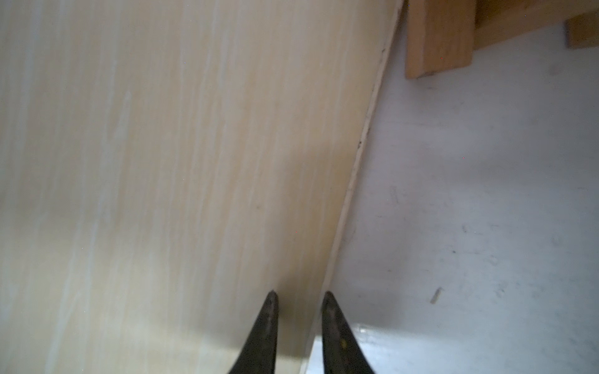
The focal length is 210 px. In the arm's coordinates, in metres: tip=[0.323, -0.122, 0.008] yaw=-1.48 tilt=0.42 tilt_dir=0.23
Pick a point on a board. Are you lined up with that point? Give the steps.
Board: pixel (184, 116)
Where the gripper would land: (298, 302)
Gap right in the picture ≈ -0.049 m
Gap up in the picture ≈ 0.079 m
Picture right, in the arm's axes = (cos(yaw), sin(yaw)) = (cos(-1.48), sin(-1.48)) = (0.091, -0.996)
Picture up, in the arm's axes = (-sin(yaw), cos(yaw)) = (0.996, 0.091)
Move = gap right · picture right + gap up · picture up = -0.049 · (0.091, -0.996) + 0.079 · (0.996, 0.091) = (0.074, 0.056) m
New position = tip + move = (0.323, -0.122) + (0.074, 0.056) = (0.397, -0.066) m
Distance to move = √(0.074² + 0.056²) = 0.093 m
Lined up (within 0.02 m)? 0.093 ≥ 0.02, so no
